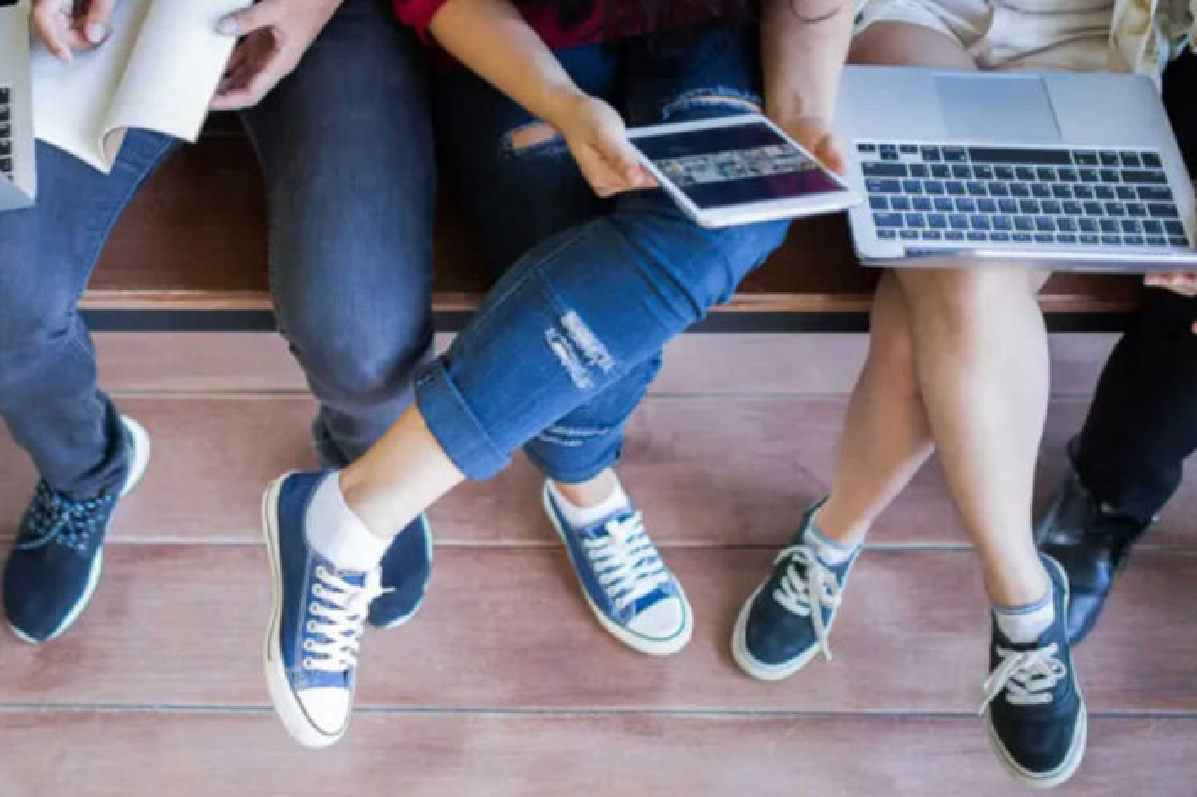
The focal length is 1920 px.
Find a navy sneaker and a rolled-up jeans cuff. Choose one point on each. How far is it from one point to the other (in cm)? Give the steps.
Navy sneaker: at (311, 622), depth ≈ 180.0 cm
Rolled-up jeans cuff: at (458, 426), depth ≈ 166.5 cm
Difference in the image plane ≈ 22.6 cm
Depth difference = 180.0 − 166.5 = 13.5 cm
Straight-line distance = √(difference in the image plane² + depth difference²) = √(22.6² + 13.5²) = 26.3 cm
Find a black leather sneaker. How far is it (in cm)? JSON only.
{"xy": [1037, 699], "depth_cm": 187.0}
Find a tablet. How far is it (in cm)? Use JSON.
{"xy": [740, 173], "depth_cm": 161.3}
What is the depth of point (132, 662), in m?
2.05
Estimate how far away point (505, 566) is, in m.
2.11
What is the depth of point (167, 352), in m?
2.31
